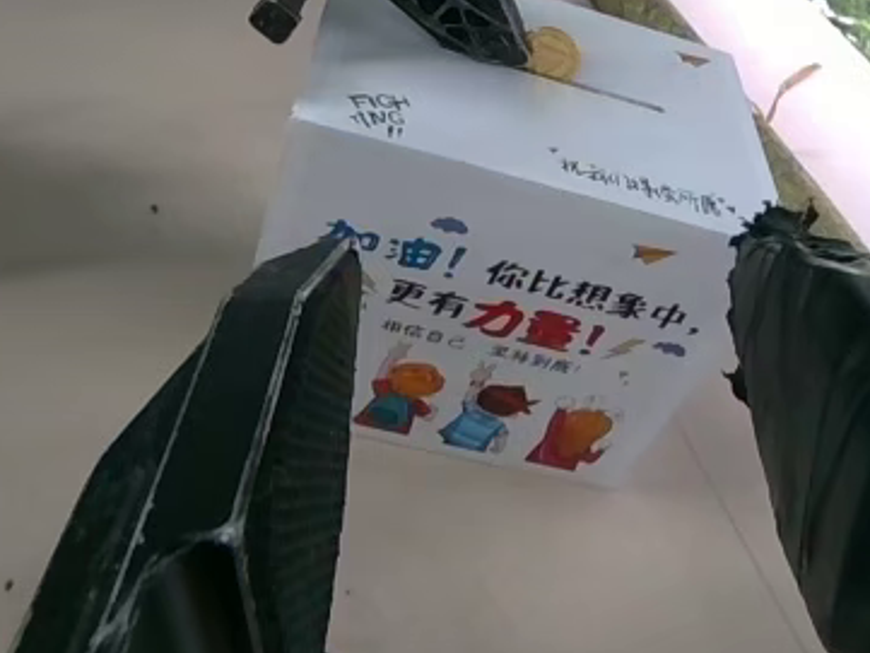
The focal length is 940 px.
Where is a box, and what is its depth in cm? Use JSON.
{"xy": [543, 225], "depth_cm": 31.8}
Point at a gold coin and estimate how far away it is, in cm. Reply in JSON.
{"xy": [553, 49], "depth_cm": 35.6}
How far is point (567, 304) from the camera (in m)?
0.34
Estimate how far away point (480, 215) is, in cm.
31.7
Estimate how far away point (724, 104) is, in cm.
36.7
